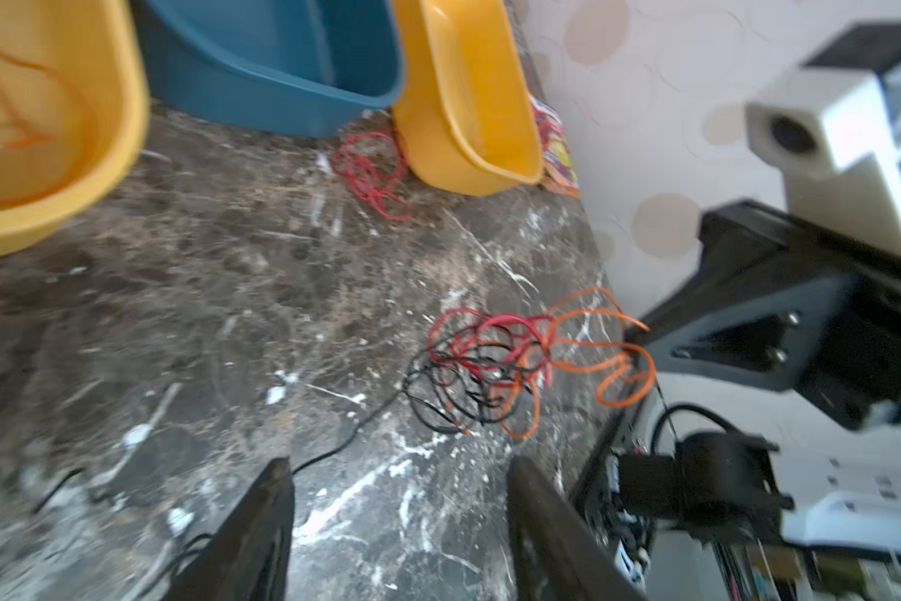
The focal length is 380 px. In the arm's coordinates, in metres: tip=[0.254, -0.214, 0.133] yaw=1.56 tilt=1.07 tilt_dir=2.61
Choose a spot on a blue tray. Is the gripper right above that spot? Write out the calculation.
Blue tray: pixel (266, 28)
Going straight down, the gripper lands at: (211, 460)
Error right in the picture ≈ -0.012 m (measured parallel to the ground, though from here the point appears right of the landing spot)
Error up in the picture ≈ 0.251 m
Picture right, in the arm's axes = (cos(yaw), sin(yaw)) = (cos(1.56), sin(1.56)) = (0.011, 1.000)
Picture up, in the arm's axes = (-sin(yaw), cos(yaw)) = (-1.000, 0.011)
Move = error right × picture right + error up × picture up = -0.012 × (0.011, 1.000) + 0.251 × (-1.000, 0.011) = (-0.251, -0.009) m
Goal = tip + move = (0.254, -0.214) + (-0.251, -0.009) = (0.003, -0.223) m
Length of the move = √((-0.251)² + (-0.009)²) = 0.251 m
Lined up (within 0.02 m)? 0.251 ≥ 0.02, so no
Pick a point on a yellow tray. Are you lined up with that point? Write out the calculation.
Yellow tray: pixel (441, 104)
Going straight down, the gripper lands at: (211, 460)
Error right in the picture ≈ 0.102 m
Error up in the picture ≈ 0.219 m
Picture right, in the arm's axes = (cos(yaw), sin(yaw)) = (cos(1.56), sin(1.56)) = (0.011, 1.000)
Picture up, in the arm's axes = (-sin(yaw), cos(yaw)) = (-1.000, 0.011)
Move = error right × picture right + error up × picture up = 0.102 × (0.011, 1.000) + 0.219 × (-1.000, 0.011) = (-0.218, 0.104) m
Goal = tip + move = (0.254, -0.214) + (-0.218, 0.104) = (0.036, -0.110) m
Length of the move = √((-0.218)² + 0.104²) = 0.242 m
Lined up (within 0.02 m)? 0.242 ≥ 0.02, so no
